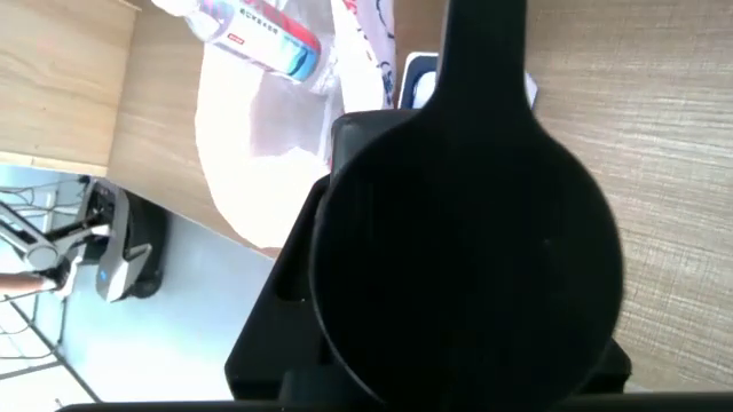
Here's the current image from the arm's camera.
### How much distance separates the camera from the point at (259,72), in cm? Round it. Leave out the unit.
47

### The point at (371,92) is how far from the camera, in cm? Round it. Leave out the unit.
31

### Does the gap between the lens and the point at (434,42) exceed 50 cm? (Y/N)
N

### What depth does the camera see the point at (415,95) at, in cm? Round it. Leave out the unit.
31

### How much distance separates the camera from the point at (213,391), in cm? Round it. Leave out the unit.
152

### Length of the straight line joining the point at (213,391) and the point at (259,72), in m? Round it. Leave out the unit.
1.49

